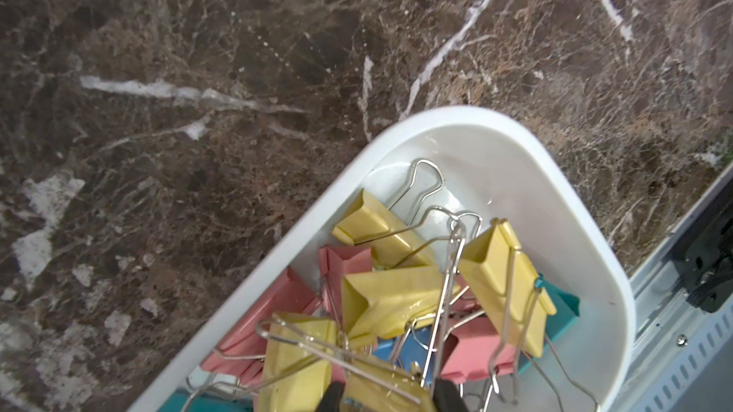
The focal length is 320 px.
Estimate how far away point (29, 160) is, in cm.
12.6
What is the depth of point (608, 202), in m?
0.215
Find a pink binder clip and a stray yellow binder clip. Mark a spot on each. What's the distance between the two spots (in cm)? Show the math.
Pink binder clip: at (474, 340), depth ~ 13.8 cm
Stray yellow binder clip: at (384, 298), depth ~ 12.3 cm
Difference in the image plane ~ 4.3 cm
Depth difference = 13.8 - 12.3 = 1.5 cm
Total distance = sqrt(difference in the image plane**2 + depth difference**2) = sqrt(4.3**2 + 1.5**2) = 4.6 cm
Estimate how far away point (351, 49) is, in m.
0.153
